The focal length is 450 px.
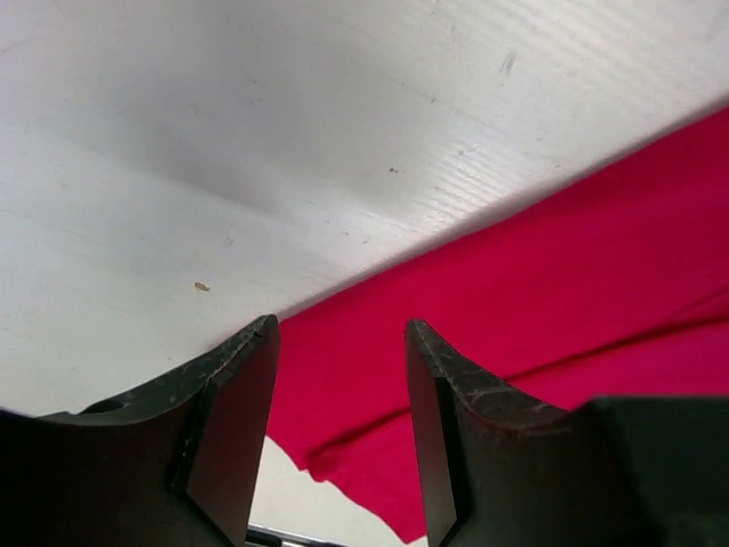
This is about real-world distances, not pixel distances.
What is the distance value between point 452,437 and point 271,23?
0.443ft

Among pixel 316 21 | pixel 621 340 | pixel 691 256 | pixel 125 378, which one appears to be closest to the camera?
pixel 316 21

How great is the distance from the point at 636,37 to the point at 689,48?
0.018m

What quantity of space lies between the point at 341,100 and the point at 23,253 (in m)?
0.159

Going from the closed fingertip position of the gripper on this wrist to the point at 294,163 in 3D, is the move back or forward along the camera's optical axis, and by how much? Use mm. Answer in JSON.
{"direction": "forward", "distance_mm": 21}

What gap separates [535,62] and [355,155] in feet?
0.223

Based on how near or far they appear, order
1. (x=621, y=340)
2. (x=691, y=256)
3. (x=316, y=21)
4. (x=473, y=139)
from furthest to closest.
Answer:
(x=621, y=340)
(x=691, y=256)
(x=473, y=139)
(x=316, y=21)

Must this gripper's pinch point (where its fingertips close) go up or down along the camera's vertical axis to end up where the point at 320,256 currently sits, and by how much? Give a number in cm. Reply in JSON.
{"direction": "up", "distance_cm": 2.6}

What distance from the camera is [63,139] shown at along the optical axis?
0.167 metres

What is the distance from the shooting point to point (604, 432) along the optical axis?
0.035 metres

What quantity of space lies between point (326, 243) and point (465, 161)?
0.214ft

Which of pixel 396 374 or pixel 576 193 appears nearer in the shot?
pixel 576 193

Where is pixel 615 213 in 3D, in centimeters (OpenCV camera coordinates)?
(10.4, -2.6, 17.7)

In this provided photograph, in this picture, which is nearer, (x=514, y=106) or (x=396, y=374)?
(x=514, y=106)

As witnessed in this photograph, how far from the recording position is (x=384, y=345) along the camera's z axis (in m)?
0.223

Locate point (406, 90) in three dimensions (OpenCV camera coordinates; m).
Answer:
(0.017, -0.064, 0.153)

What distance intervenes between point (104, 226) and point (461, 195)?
0.150 m

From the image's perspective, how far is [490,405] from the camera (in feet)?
0.253

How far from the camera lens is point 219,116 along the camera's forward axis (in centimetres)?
16.1

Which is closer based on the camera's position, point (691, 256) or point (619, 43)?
point (619, 43)

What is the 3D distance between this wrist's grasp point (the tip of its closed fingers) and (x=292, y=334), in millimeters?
76

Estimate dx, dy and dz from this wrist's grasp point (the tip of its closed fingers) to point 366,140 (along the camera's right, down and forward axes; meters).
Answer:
(0.009, -0.067, 0.015)

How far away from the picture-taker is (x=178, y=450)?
0.071m

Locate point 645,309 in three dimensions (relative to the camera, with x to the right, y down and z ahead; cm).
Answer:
(13.3, 1.5, 20.4)

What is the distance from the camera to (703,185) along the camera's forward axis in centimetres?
17.0

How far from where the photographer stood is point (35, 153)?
17.1 cm

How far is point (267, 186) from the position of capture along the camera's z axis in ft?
0.578
